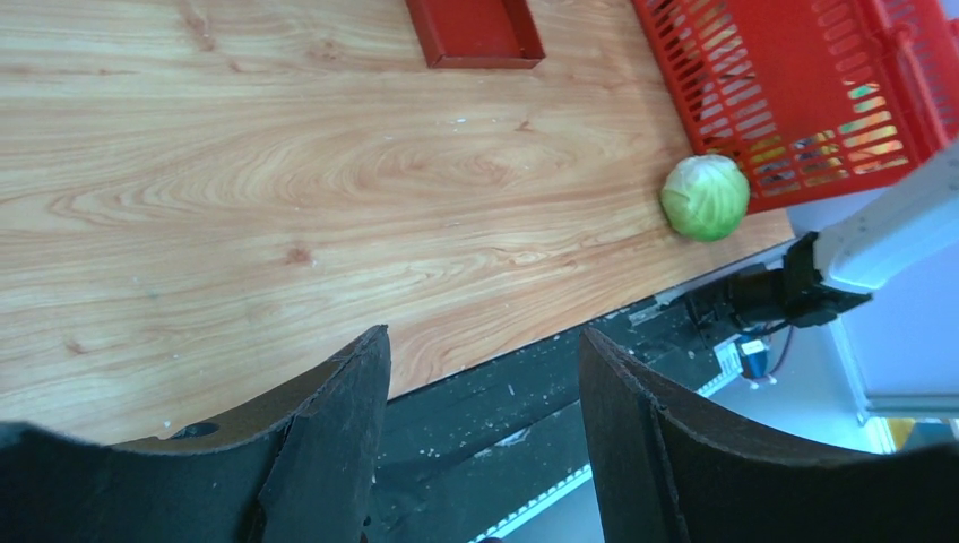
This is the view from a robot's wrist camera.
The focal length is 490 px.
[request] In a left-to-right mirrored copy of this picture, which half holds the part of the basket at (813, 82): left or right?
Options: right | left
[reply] left
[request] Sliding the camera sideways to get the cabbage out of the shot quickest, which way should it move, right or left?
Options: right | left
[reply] left
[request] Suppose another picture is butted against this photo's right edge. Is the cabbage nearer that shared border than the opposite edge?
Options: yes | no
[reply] yes
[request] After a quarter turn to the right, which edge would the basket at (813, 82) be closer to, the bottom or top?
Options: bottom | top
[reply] bottom
